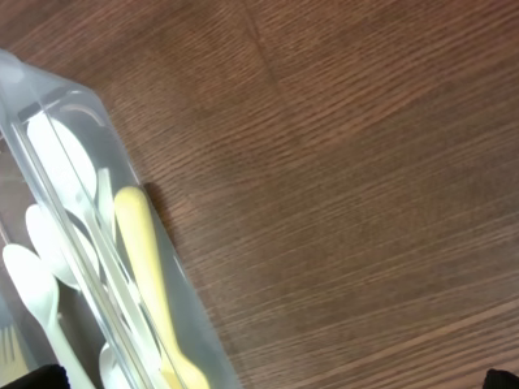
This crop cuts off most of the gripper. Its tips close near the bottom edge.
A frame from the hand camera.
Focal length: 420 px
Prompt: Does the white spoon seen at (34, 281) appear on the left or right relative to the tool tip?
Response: Left.

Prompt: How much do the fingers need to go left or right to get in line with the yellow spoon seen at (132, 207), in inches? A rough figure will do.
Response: 3in left.

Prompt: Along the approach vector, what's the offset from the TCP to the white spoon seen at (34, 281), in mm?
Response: 158mm.

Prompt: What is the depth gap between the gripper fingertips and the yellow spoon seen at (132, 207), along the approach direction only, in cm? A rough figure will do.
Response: 16cm.

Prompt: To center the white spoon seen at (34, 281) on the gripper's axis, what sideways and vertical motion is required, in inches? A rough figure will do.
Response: 6in left, then 3in down.

